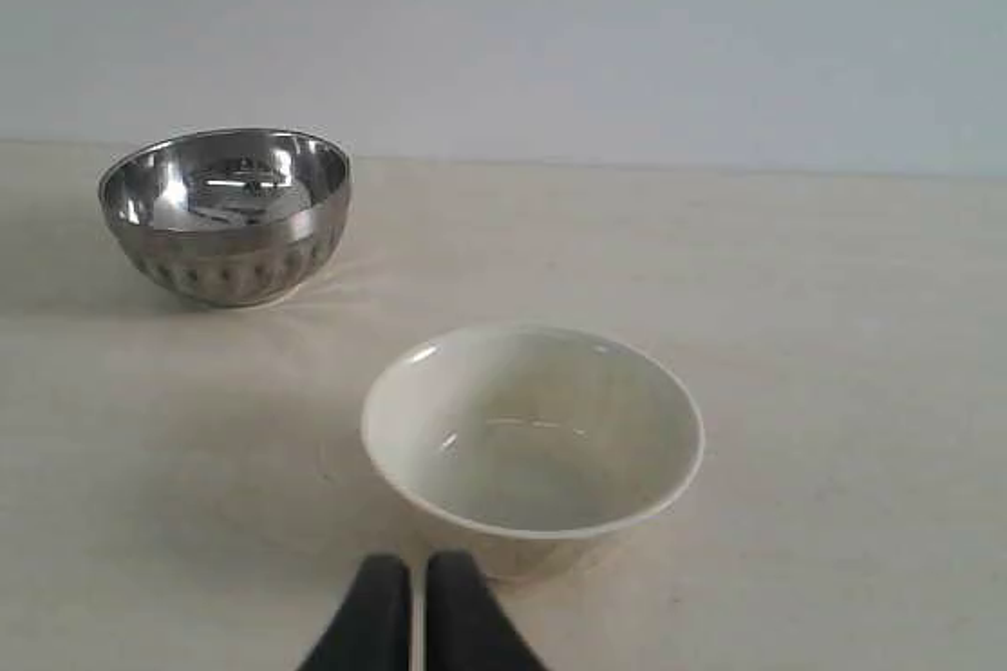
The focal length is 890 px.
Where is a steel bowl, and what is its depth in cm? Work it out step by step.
Location: (257, 234)
Opposite edges: (105, 217), (346, 217)
Size in pixels = 346 - 105 = 241 px
Actual size ≈ 12.4 cm
Depth = focal length * actual size / size in pixels = 890 * 12.4 / 241 = 45.8 cm
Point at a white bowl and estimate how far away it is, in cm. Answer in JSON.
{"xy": [530, 440], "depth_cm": 40.8}
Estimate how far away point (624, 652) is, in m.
0.316
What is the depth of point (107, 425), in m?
0.420
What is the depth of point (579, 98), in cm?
62.6
